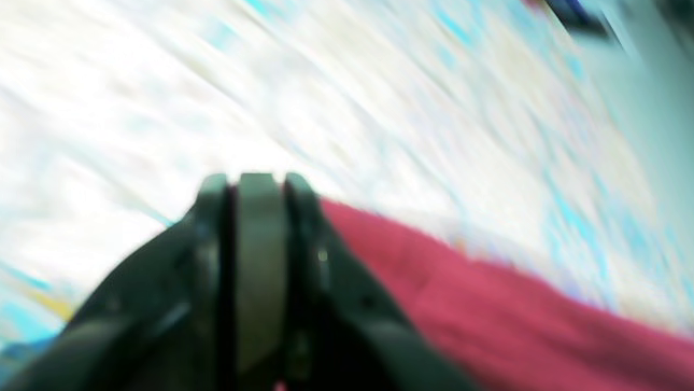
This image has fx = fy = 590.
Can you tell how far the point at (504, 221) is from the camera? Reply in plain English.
Relative to the camera, the point at (504, 221) sits at a depth of 0.519 meters.
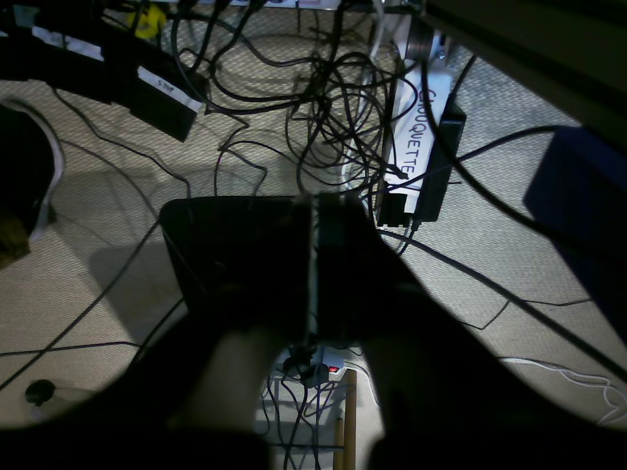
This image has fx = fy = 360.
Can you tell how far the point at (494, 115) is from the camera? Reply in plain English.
Relative to the camera, the point at (494, 115) sits at a depth of 0.625 meters.
